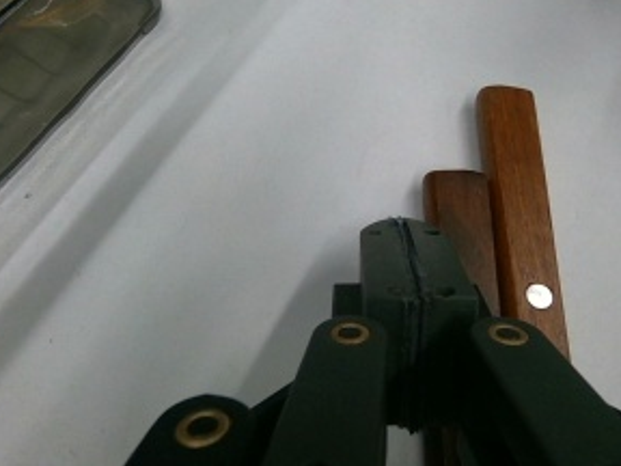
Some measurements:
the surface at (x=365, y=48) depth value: 14.1 centimetres
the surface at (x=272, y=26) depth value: 14.4 centimetres
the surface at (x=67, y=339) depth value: 10.5 centimetres
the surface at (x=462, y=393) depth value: 6.9 centimetres
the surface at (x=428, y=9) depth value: 14.9 centimetres
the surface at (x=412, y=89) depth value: 13.5 centimetres
